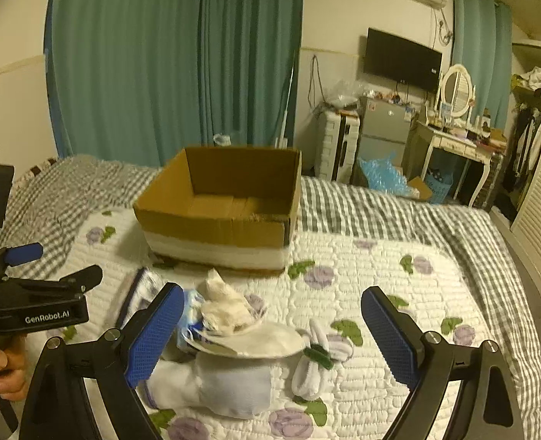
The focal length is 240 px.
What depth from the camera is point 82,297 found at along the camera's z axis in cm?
11.5

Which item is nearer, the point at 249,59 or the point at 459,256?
the point at 459,256

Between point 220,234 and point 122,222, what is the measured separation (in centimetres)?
26.4

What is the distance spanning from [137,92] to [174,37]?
2.016 feet

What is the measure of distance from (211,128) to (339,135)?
122.9 centimetres

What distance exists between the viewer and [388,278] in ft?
1.077

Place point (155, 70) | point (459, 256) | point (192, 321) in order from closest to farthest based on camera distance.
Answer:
point (192, 321)
point (459, 256)
point (155, 70)

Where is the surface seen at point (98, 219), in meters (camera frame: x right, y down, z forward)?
(-0.361, -0.002, 0.403)

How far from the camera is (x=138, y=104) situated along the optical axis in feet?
3.884

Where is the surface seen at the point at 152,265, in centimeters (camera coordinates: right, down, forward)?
(-19.1, 7.3, 34.4)

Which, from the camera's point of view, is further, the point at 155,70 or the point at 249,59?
the point at 249,59

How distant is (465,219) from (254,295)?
52.8 centimetres

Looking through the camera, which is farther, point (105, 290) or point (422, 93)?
point (422, 93)

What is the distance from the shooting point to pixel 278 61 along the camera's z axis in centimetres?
174.7

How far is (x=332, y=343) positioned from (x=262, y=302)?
0.363 ft

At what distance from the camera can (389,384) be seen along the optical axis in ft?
0.668

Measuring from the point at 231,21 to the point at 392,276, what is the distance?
7.492 ft

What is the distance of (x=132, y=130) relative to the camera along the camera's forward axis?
1198 millimetres

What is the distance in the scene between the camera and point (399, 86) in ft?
5.246

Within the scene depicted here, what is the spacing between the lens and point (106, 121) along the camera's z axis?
0.962 meters

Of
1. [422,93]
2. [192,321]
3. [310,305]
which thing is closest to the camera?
[192,321]

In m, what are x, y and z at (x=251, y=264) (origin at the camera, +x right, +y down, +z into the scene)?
(-0.026, 0.060, 0.315)

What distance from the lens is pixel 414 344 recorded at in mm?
63
